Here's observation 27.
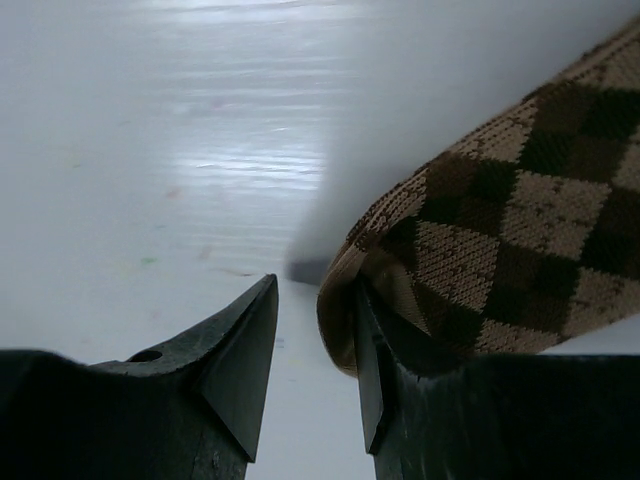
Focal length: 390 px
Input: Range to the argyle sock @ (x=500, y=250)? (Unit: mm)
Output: 123 millimetres
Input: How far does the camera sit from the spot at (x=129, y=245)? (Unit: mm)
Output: 172 millimetres
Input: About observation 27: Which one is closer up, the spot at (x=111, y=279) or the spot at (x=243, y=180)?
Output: the spot at (x=243, y=180)
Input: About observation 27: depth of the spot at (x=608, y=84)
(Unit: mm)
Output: 101 millimetres
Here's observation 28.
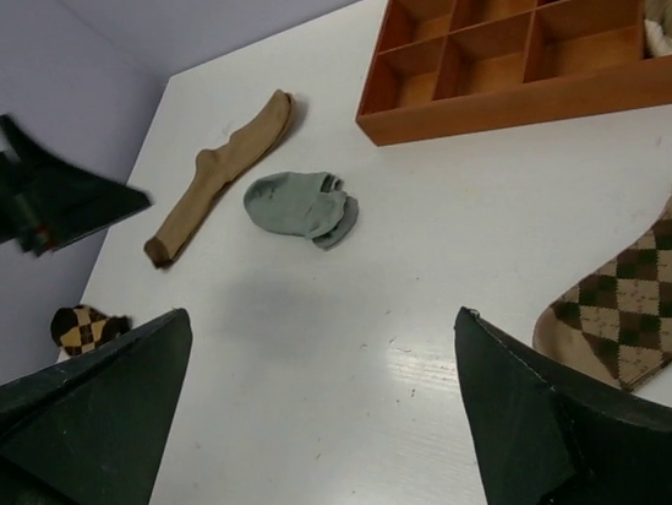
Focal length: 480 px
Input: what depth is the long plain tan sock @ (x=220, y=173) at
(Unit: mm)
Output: 684 millimetres
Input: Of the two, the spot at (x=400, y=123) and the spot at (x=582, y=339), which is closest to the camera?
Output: the spot at (x=582, y=339)
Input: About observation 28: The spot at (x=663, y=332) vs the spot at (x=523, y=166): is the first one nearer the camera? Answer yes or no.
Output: yes
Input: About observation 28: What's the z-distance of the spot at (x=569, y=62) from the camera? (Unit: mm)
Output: 434 millimetres
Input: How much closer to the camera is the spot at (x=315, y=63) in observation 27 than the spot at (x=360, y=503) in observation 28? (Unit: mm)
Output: 274 millimetres
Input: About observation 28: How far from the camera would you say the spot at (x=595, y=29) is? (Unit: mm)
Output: 426 millimetres
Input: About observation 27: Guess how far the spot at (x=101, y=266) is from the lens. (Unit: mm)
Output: 182 millimetres
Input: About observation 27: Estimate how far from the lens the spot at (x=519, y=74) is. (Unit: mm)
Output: 108 millimetres
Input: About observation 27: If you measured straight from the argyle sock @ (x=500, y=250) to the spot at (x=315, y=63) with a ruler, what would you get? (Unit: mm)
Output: 81 millimetres
